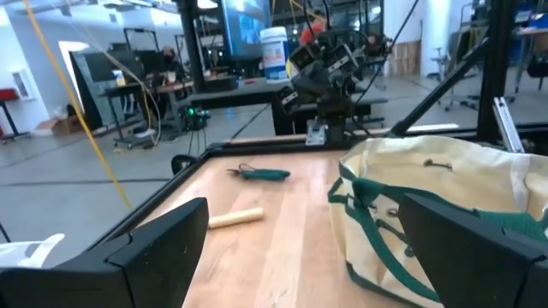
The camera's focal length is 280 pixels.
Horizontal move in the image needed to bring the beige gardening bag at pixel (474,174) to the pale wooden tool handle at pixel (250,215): left.
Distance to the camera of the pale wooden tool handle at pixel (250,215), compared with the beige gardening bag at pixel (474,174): farther.
